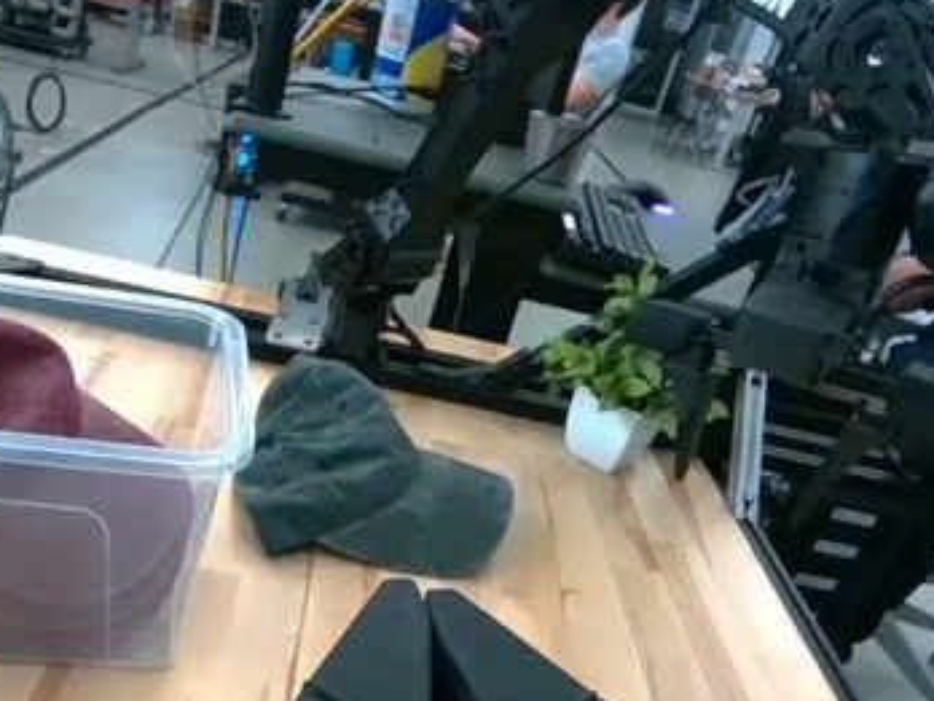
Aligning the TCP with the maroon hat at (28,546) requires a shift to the left.
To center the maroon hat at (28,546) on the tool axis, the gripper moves 7 inches to the left and 5 inches down.
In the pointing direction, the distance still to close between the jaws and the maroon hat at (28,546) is 11 inches.
